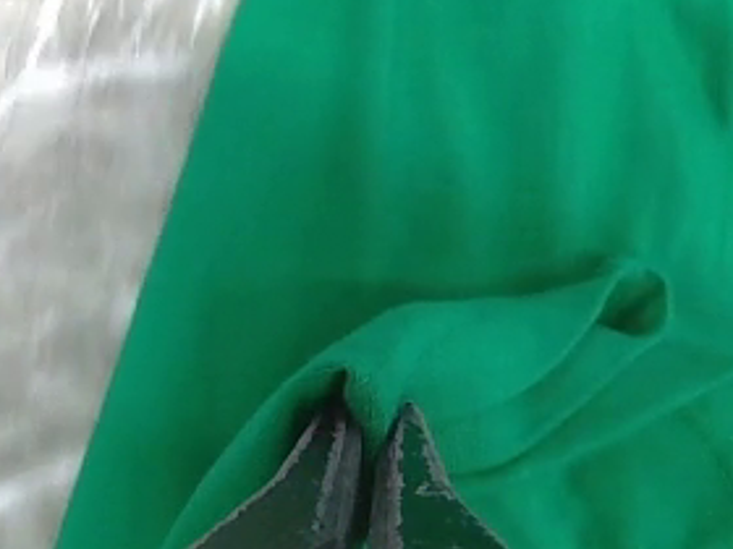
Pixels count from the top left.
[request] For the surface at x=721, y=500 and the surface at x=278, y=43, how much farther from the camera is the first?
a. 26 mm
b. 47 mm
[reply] b
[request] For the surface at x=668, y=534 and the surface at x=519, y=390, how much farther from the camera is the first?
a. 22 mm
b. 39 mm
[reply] b
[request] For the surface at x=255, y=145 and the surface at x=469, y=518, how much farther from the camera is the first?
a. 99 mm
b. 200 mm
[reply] a
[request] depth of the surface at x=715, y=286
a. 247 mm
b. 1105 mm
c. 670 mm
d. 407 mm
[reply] a
